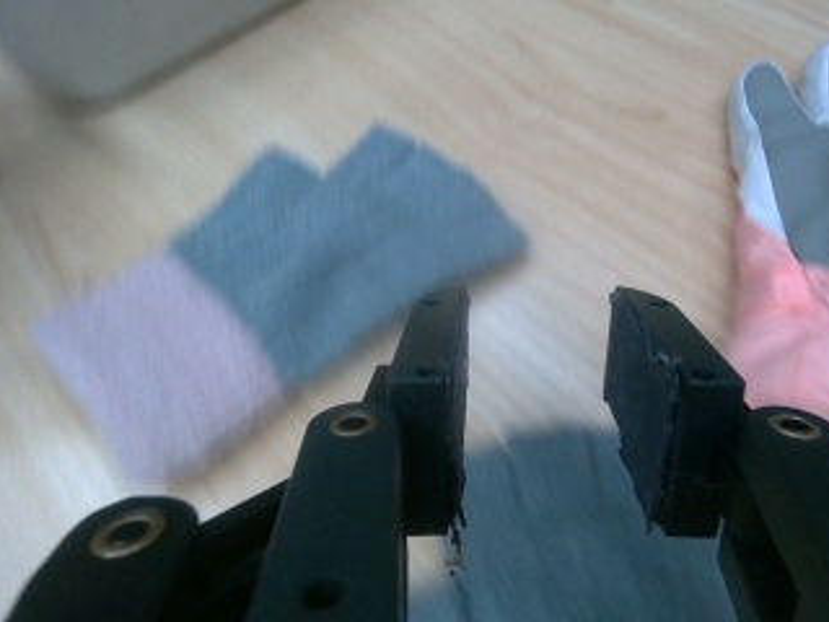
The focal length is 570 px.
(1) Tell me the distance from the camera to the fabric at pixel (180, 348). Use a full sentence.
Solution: The fabric at pixel (180, 348) is at a depth of 18.0 centimeters.
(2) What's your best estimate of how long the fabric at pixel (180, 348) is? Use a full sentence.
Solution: End to end, the fabric at pixel (180, 348) spans about 15.1 centimeters.
